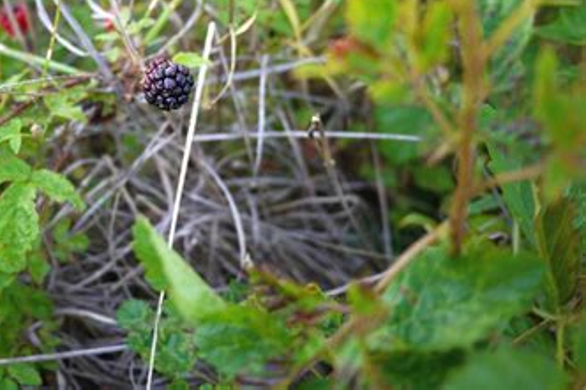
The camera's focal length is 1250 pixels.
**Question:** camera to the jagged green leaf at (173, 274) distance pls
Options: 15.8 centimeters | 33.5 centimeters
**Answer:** 33.5 centimeters

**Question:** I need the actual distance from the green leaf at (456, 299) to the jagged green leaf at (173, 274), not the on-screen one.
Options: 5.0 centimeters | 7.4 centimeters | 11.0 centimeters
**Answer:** 7.4 centimeters

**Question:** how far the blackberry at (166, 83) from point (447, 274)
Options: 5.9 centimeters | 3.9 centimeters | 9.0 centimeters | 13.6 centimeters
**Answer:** 13.6 centimeters

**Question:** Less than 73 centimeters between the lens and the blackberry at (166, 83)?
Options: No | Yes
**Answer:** Yes

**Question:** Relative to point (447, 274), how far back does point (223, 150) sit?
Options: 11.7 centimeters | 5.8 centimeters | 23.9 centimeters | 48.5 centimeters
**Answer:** 23.9 centimeters

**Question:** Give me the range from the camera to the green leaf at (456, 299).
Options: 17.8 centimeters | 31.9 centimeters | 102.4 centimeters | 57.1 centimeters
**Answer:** 31.9 centimeters

